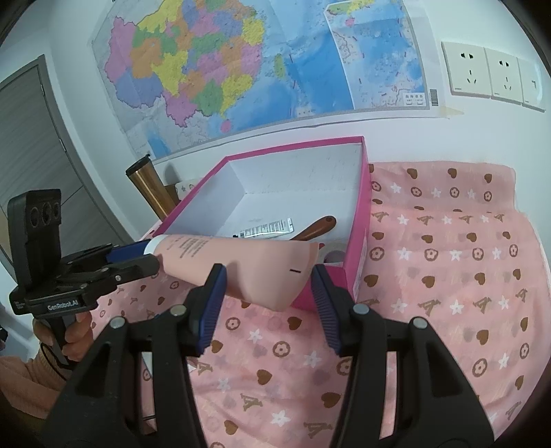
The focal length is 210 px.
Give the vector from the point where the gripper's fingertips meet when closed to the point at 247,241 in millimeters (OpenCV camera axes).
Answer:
(-14, -20, 11)

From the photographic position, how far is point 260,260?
12.3cm

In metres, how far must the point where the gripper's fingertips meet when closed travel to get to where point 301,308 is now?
0.138

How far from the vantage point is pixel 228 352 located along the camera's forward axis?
0.220 m

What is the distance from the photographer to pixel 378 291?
21.6cm

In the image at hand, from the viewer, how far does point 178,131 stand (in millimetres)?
508

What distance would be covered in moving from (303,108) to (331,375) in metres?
0.389

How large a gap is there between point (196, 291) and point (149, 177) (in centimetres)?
52.2

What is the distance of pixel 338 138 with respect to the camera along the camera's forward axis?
310 millimetres

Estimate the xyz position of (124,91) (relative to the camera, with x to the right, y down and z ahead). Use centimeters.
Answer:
(-46.9, -40.7, 48.7)

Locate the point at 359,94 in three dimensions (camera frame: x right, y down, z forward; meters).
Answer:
(0.147, -0.193, 0.274)

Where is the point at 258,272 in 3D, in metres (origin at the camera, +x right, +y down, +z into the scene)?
(-0.005, 0.032, 0.120)

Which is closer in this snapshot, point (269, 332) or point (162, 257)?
point (162, 257)

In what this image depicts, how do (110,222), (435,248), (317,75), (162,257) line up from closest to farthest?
(162,257) < (435,248) < (317,75) < (110,222)

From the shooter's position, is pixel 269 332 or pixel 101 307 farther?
pixel 101 307

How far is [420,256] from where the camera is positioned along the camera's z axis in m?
0.219

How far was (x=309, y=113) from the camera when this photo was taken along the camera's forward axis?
0.336 metres

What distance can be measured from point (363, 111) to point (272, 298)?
0.319m

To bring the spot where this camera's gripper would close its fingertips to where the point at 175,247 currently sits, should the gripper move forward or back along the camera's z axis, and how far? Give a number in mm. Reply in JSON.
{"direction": "forward", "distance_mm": 34}

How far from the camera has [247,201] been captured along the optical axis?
47.5cm

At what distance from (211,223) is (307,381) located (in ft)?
1.081

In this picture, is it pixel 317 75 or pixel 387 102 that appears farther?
pixel 317 75

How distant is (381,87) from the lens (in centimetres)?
24.7

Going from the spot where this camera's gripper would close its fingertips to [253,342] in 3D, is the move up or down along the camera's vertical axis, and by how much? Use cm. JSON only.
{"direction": "down", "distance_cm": 11.6}

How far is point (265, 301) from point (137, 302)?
1.180 feet

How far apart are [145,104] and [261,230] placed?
1.688 feet

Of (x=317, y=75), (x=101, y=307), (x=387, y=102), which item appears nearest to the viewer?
(x=387, y=102)
